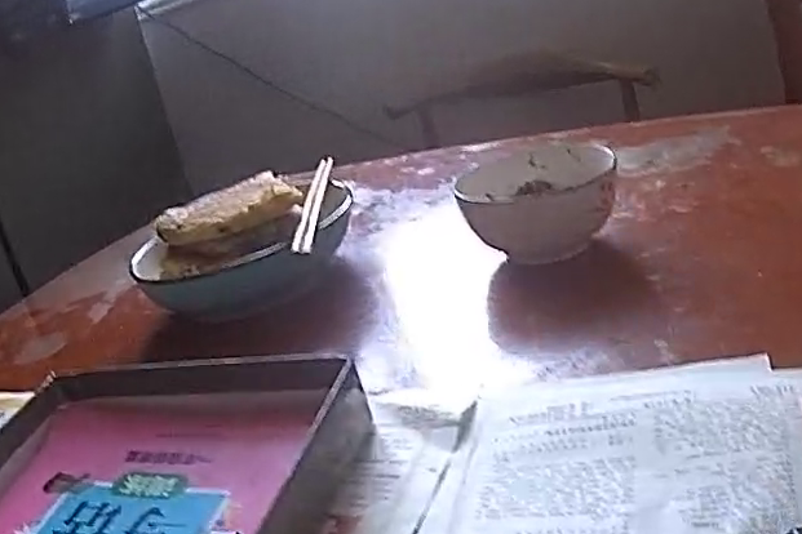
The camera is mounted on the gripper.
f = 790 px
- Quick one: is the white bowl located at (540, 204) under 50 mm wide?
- no
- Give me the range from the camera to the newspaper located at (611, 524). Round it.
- 31 cm
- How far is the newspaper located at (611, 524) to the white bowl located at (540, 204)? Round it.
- 24 cm
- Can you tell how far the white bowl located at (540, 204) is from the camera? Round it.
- 49 cm
